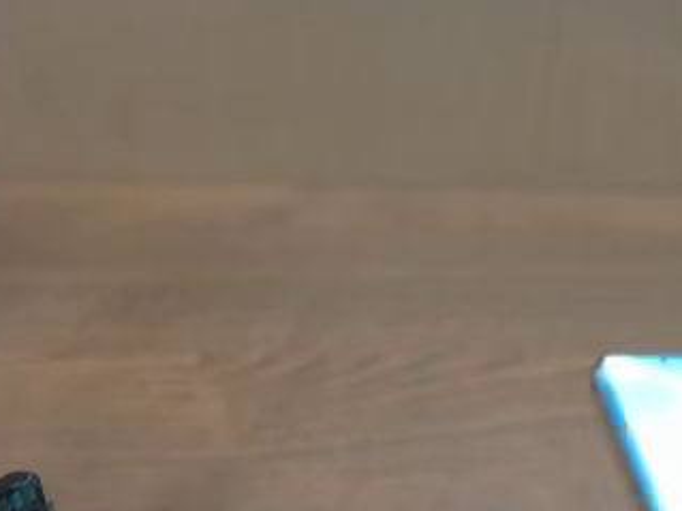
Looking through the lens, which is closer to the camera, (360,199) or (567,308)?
(567,308)

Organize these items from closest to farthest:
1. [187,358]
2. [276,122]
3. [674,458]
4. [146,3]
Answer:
[674,458] → [187,358] → [146,3] → [276,122]

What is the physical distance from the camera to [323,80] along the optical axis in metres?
0.589

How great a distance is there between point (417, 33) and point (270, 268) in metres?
0.233

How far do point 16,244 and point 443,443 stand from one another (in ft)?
1.183

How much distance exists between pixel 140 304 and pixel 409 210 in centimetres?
23.4

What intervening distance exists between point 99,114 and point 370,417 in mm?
392

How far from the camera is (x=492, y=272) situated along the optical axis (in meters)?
0.489

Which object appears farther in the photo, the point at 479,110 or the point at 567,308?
the point at 479,110

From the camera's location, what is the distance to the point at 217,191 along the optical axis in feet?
2.022

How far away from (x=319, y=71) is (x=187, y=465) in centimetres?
36.3

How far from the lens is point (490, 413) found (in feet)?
1.180

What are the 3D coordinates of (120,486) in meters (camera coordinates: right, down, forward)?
(-0.100, 0.105, 0.322)

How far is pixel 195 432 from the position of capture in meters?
0.351

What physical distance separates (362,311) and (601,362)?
150 mm

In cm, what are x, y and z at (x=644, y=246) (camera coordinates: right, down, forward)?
(23.5, -0.7, 52.3)

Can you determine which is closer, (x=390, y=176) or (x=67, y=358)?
(x=67, y=358)

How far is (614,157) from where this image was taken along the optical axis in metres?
0.611

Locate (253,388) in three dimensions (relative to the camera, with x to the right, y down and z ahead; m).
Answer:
(-0.047, 0.072, 0.382)

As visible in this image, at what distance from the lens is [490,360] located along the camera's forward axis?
1.315ft

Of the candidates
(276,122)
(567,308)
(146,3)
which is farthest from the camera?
(276,122)

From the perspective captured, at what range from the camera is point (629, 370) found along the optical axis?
378 millimetres

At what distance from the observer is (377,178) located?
2.061 feet
